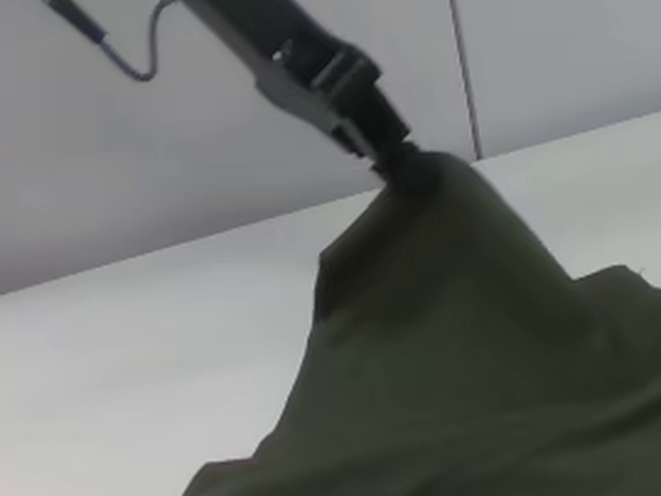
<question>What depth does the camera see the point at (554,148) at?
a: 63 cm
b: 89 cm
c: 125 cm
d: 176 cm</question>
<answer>b</answer>
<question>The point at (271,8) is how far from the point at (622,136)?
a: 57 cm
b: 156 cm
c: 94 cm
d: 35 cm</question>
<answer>d</answer>
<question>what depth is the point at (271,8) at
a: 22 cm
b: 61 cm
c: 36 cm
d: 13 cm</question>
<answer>b</answer>
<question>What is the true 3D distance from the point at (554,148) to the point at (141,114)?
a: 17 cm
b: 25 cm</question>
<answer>b</answer>
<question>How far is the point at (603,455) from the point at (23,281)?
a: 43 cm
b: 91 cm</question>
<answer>a</answer>
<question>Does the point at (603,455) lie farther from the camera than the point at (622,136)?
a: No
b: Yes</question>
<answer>a</answer>
